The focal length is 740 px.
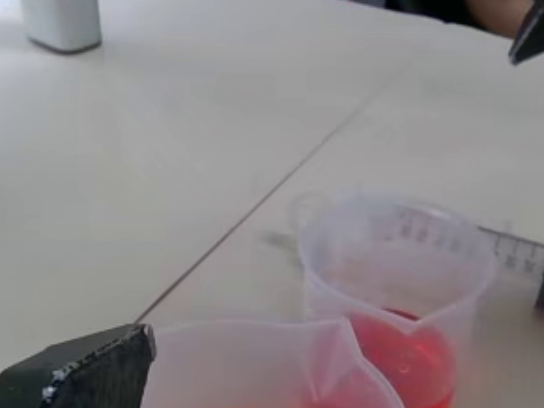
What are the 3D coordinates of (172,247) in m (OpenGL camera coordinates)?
(-0.052, -0.024, -0.406)

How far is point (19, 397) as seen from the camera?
0.072 m

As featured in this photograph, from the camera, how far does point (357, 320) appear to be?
0.263m

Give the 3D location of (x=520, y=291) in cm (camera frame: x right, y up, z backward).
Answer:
(13.2, -4.6, -37.9)

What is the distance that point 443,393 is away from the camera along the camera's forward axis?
0.285m

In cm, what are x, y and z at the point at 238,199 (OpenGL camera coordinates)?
(-1.9, 0.2, -44.7)

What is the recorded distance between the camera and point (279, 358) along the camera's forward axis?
22.0 centimetres

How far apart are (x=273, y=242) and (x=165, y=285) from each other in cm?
6.8

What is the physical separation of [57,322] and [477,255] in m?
0.197

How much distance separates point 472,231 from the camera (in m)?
0.306

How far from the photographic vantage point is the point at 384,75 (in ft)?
2.016

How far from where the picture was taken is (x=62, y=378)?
0.074 meters

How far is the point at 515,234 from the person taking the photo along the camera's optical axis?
0.424m

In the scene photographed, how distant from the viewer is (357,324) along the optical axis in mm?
263
